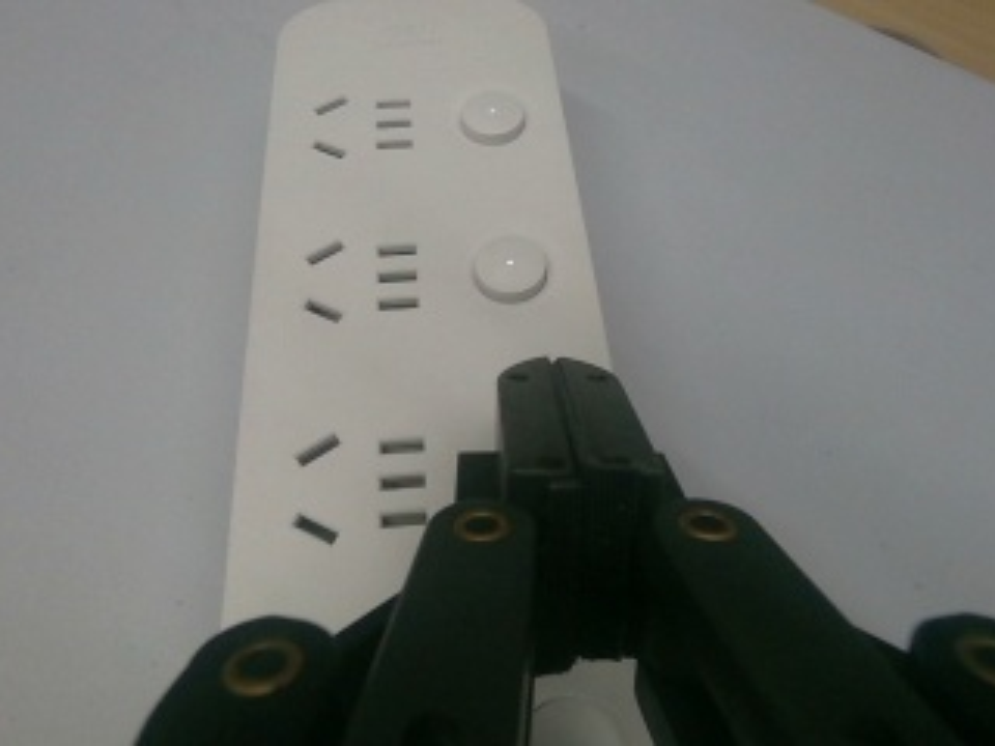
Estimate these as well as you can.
Give me the width of the switch button, please. No need to be exact. Write numbers in words.
Fourteen millimetres

From this vantage point, how far off is the switch button? No need to be exact. Write numbers in words.
One hundred thirty-one millimetres

